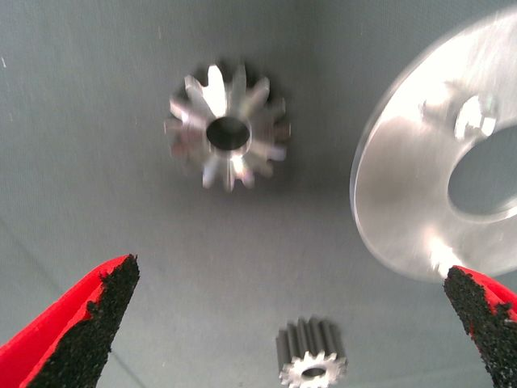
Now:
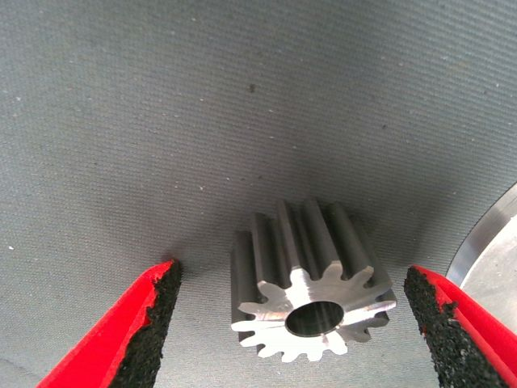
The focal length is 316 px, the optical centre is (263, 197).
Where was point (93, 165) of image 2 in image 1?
out of view
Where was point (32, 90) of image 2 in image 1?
out of view
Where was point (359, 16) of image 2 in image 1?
out of view
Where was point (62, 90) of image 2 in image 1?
out of view
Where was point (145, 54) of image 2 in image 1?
out of view
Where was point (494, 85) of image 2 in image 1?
out of view
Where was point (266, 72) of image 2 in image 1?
out of view
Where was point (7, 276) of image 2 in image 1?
out of view
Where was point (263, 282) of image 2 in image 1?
[188, 78]
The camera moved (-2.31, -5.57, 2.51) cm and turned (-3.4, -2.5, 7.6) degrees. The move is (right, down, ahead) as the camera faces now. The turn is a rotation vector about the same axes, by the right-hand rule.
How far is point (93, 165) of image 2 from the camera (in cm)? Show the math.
In image 1: out of view, so can't triangulate
Estimated depth ≈ 7.4 cm
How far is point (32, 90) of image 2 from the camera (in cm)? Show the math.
In image 1: out of view, so can't triangulate
Estimated depth ≈ 6.4 cm
